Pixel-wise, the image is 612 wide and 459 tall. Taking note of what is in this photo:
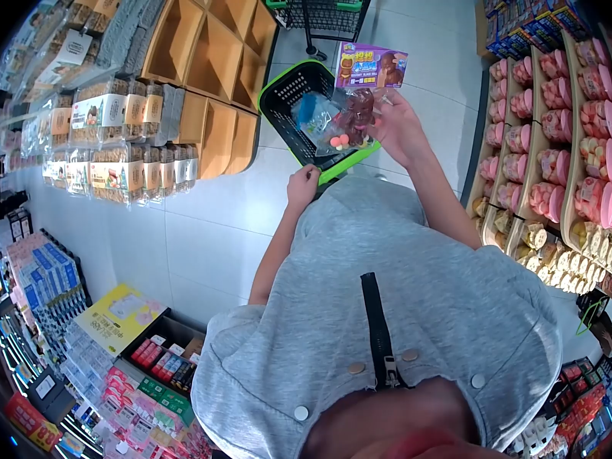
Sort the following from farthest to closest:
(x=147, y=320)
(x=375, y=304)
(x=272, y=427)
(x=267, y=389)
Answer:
(x=147, y=320) > (x=375, y=304) > (x=267, y=389) > (x=272, y=427)

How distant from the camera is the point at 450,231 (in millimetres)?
329

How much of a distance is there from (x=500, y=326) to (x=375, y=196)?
1.155ft

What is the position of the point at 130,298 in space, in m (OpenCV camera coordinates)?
(-1.786, 0.681, 1.818)

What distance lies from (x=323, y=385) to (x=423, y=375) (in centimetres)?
8.6

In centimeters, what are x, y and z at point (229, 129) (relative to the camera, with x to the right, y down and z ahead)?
(-38.2, -49.9, 105.6)

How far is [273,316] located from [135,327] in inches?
81.98

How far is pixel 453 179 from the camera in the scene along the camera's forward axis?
49.64 inches

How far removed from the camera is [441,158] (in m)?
1.283

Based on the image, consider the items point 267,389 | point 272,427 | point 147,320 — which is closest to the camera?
point 272,427

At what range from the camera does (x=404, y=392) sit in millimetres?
152

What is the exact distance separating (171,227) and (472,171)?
2.266m

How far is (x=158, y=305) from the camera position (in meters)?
1.933

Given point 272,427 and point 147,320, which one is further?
point 147,320

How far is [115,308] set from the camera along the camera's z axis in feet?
5.393

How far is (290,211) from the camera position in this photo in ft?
1.821

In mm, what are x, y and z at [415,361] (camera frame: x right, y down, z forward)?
(93, 111, 161)

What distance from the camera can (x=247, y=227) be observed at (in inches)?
62.25

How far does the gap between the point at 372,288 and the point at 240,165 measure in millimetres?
1315

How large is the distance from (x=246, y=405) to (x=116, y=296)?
2.613 meters

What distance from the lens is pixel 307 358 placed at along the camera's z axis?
0.204m

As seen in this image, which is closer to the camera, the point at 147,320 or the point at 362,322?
the point at 362,322
